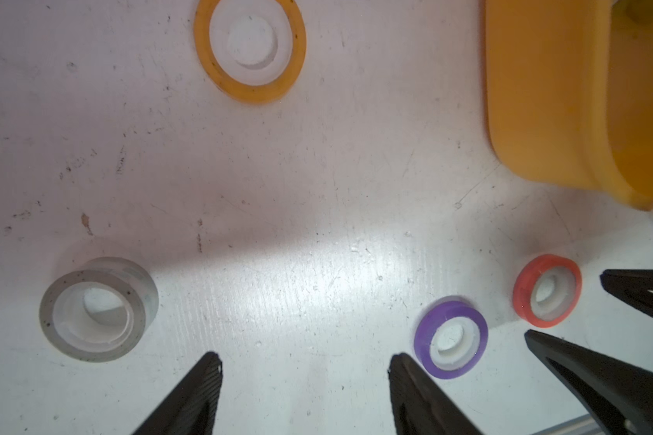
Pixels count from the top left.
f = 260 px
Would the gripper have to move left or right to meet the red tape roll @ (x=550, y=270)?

right

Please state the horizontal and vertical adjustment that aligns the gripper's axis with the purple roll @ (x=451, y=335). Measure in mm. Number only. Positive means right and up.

[108, -67]

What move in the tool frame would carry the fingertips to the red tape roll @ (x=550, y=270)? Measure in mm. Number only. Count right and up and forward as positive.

[174, -24, 87]

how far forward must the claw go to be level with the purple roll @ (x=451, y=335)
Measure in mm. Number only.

72

